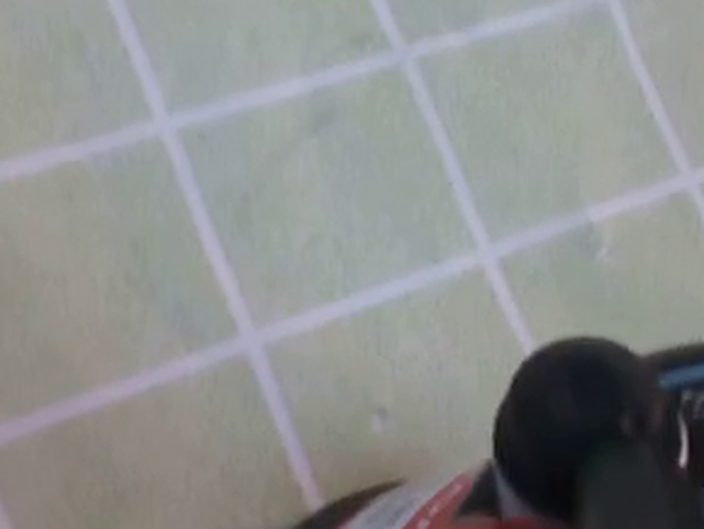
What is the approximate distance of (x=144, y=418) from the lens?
0.236 m

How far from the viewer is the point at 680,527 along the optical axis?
0.095 metres

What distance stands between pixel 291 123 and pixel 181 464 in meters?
0.063

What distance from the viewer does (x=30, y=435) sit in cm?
23.0

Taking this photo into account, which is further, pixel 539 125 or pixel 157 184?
pixel 539 125

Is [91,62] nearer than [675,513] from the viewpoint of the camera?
No

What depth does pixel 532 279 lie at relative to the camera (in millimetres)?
266

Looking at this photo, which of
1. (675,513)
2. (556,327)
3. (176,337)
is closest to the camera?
(675,513)

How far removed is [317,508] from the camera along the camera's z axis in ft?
0.794

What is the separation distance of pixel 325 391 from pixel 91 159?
0.055 metres

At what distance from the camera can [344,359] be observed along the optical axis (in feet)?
0.820

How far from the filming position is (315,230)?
0.254m

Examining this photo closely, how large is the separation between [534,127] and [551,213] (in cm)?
1.7

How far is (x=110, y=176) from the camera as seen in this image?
0.802 feet

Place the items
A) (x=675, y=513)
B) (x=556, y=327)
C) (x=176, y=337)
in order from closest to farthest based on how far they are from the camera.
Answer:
(x=675, y=513) < (x=176, y=337) < (x=556, y=327)

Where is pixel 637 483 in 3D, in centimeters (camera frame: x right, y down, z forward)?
(2.0, 1.5, 10.2)

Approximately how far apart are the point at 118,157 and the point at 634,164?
98 mm

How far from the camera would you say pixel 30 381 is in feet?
0.761

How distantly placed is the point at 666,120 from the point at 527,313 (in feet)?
0.167

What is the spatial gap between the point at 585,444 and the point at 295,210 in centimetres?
14.1

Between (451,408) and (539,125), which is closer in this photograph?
(451,408)

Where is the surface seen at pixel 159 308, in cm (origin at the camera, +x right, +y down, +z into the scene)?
(-3.1, 0.7, 24.2)

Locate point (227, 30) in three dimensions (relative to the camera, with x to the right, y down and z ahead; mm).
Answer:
(-22, -41, 258)
